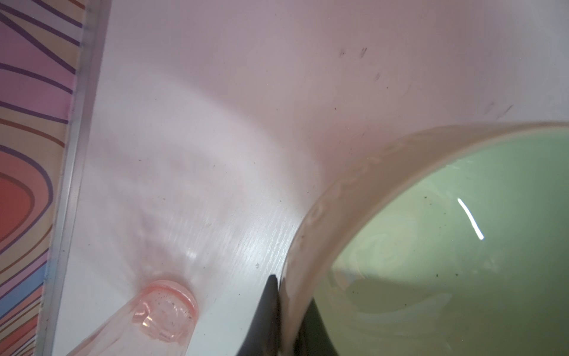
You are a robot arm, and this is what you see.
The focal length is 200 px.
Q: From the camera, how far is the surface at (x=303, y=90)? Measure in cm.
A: 14.2 centimeters
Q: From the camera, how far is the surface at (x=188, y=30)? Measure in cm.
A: 13.8 centimeters
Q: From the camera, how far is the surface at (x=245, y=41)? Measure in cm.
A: 13.7 centimeters
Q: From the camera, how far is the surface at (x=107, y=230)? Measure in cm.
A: 17.6 centimeters
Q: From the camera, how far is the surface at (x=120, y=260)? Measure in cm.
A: 18.2 centimeters
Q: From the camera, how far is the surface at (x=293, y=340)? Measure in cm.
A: 6.4 centimeters
